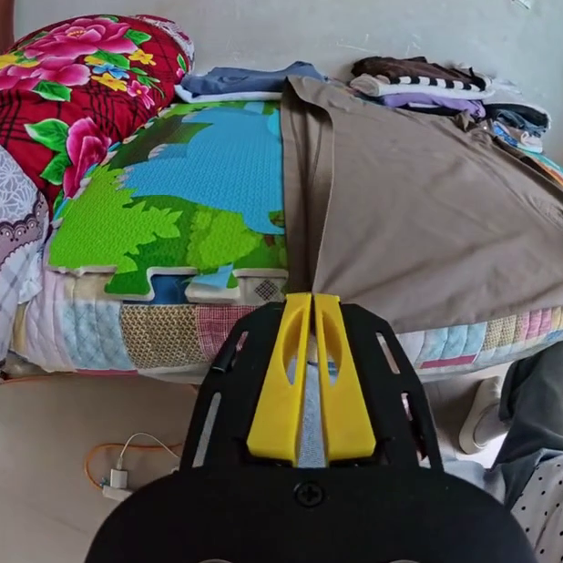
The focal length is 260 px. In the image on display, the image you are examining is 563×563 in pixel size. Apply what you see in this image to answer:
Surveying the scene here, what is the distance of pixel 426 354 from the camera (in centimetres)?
27.0

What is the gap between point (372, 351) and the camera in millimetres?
84

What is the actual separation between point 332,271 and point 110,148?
0.430 m

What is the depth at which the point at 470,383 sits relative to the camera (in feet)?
2.655

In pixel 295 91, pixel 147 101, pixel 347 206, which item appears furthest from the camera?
pixel 295 91

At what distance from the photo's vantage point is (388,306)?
0.810 ft

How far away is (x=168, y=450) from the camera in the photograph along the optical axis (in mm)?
656

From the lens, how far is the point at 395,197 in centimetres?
33.0

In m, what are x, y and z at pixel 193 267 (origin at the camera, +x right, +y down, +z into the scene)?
(-0.086, -0.014, 0.245)

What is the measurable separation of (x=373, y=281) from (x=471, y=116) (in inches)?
37.10

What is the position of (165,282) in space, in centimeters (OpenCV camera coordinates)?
(-11.8, 0.1, 24.9)

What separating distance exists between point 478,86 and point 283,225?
1.027 meters

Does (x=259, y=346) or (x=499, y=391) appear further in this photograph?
(x=499, y=391)

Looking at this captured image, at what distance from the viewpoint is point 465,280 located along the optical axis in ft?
0.832

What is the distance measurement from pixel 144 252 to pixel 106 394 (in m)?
0.803

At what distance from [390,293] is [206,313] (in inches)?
7.33

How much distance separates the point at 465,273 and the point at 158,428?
2.954ft

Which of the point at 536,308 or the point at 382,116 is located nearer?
the point at 536,308

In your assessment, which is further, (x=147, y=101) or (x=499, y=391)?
(x=499, y=391)

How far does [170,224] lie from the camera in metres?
0.275

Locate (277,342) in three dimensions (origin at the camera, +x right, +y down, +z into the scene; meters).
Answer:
(-0.002, 0.022, 0.093)

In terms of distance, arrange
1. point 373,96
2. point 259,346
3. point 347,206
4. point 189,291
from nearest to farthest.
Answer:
1. point 259,346
2. point 189,291
3. point 347,206
4. point 373,96

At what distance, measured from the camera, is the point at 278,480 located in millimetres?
47
